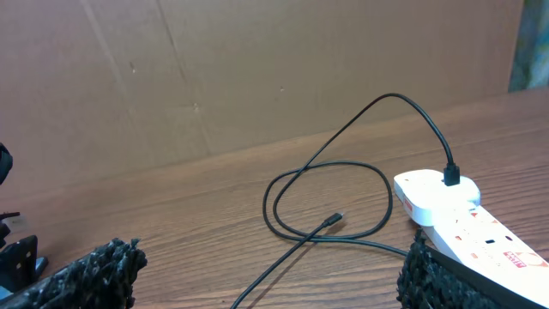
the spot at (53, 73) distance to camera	57.8 cm
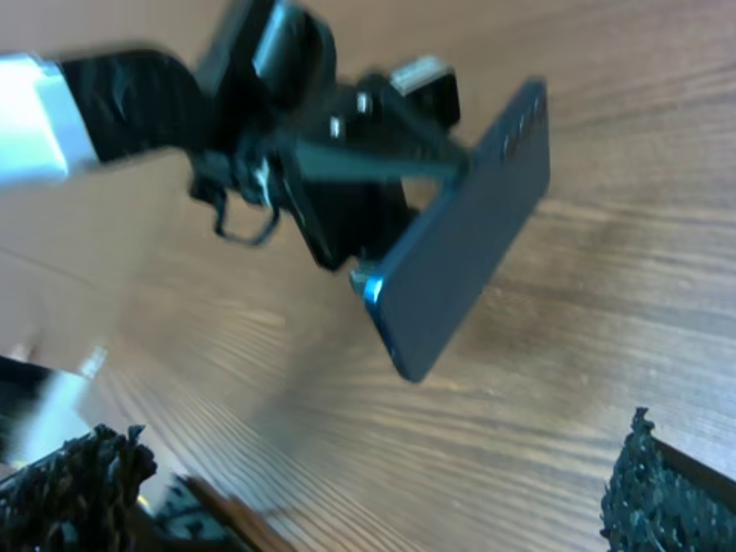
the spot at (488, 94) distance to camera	49.8 cm
